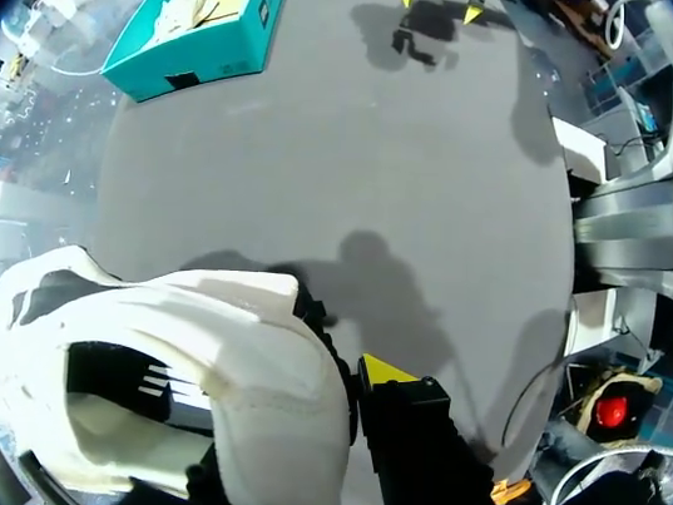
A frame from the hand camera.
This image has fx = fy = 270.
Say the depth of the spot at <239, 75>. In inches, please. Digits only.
15.1

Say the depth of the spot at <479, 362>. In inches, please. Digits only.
14.6

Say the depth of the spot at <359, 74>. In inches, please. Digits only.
15.2

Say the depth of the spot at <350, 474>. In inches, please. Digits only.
14.4

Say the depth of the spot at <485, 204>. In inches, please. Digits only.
14.9

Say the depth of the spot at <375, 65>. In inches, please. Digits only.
15.2

